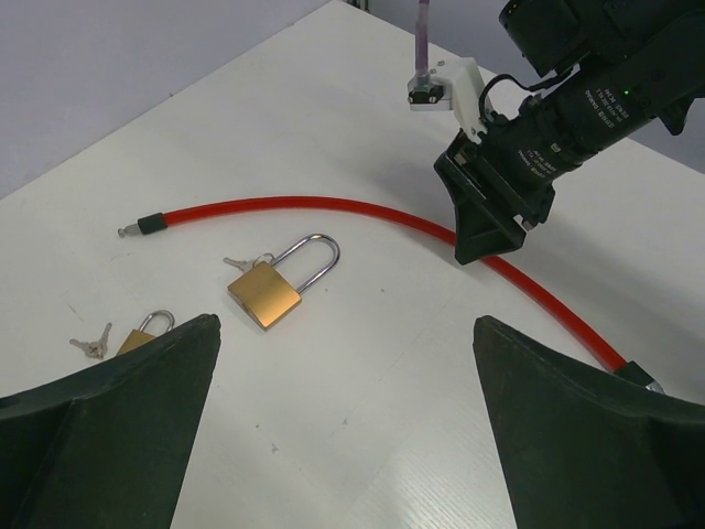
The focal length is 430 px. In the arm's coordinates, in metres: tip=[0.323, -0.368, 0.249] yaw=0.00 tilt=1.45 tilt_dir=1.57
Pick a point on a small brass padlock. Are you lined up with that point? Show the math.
Small brass padlock: at (262, 292)
Spot straight below the gripper: (346, 451)
Gap right in the image ≈ -0.079 m
Gap up in the image ≈ 0.136 m
Image right, in the arm's axes = (cos(yaw), sin(yaw)) = (cos(0.00), sin(0.00)) = (1.000, 0.000)
Image up, in the arm's axes = (-sin(yaw), cos(yaw)) = (0.000, 1.000)
Move = gap right × image right + gap up × image up = -0.079 × (1.000, 0.000) + 0.136 × (0.000, 1.000) = (-0.079, 0.136) m
Target = tip + move = (0.323, -0.368) + (-0.079, 0.136) = (0.244, -0.232) m
Length of the move = √((-0.079)² + 0.136²) = 0.157 m
Lined up (within 0.02 m)? 0.157 ≥ 0.02, so no
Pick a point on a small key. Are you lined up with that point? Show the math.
Small key: at (94, 349)
Spot straight below the gripper: (346, 451)
Gap right in the image ≈ -0.234 m
Gap up in the image ≈ 0.087 m
Image right, in the arm's axes = (cos(yaw), sin(yaw)) = (cos(0.00), sin(0.00)) = (1.000, 0.000)
Image up, in the arm's axes = (-sin(yaw), cos(yaw)) = (0.000, 1.000)
Move = gap right × image right + gap up × image up = -0.234 × (1.000, 0.000) + 0.087 × (0.000, 1.000) = (-0.234, 0.087) m
Target = tip + move = (0.323, -0.368) + (-0.234, 0.087) = (0.089, -0.281) m
Length of the move = √((-0.234)² + 0.087²) = 0.250 m
Lined up (within 0.02 m)? 0.250 ≥ 0.02, so no
